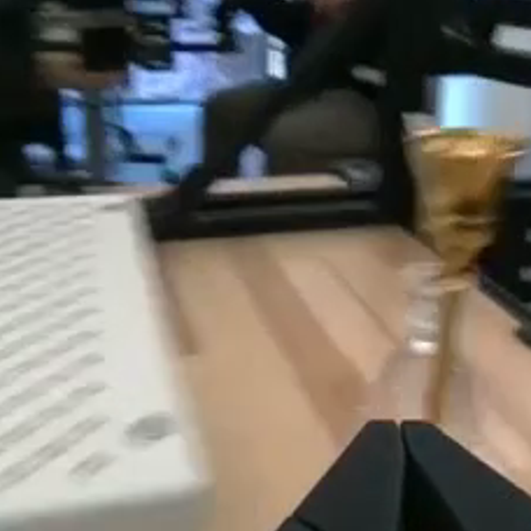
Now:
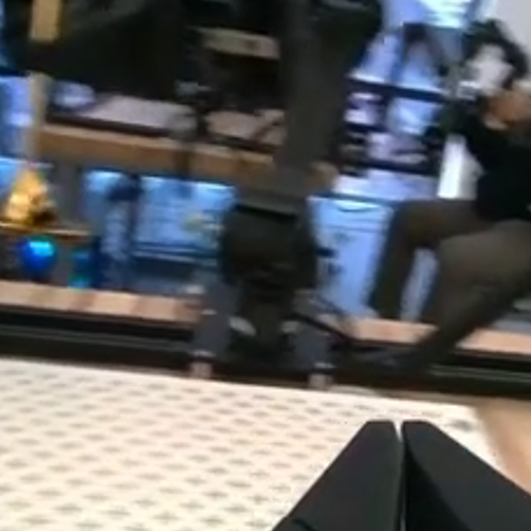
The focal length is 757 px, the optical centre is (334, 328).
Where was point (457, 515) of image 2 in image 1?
on the gripper
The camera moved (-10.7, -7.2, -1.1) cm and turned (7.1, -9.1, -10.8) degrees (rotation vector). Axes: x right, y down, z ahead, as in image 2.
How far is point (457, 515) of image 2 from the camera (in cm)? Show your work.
In image 1: it moves with the camera, so can't triangulate
Depth by eye ~ 7.5 cm
